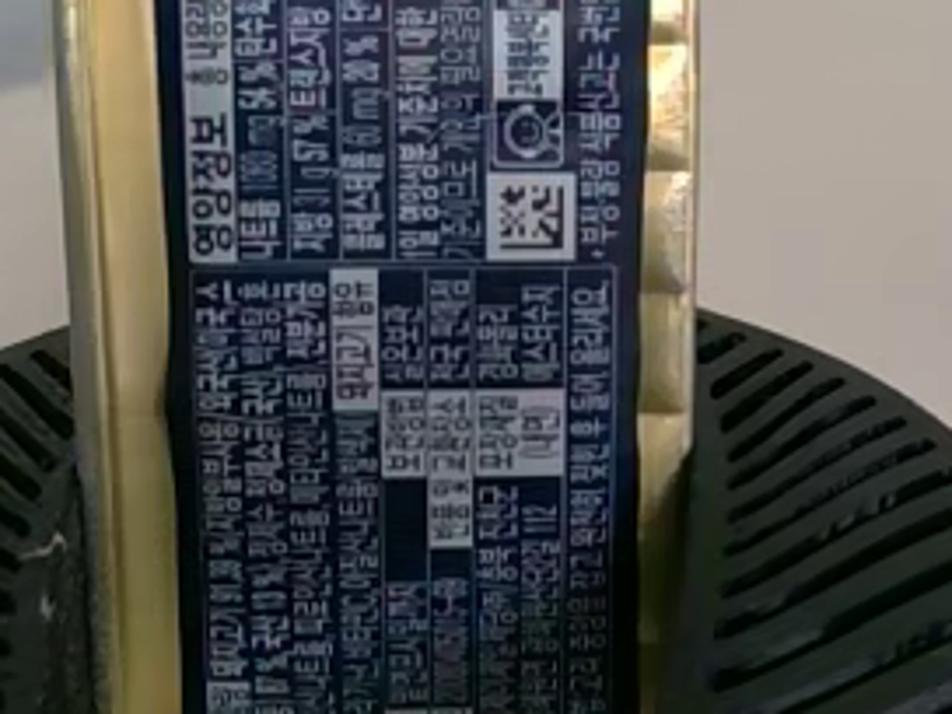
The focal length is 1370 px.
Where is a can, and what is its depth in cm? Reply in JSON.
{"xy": [376, 57], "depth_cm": 10.1}
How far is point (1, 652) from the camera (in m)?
0.09
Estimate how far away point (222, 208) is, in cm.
10.2
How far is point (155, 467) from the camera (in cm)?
10.5
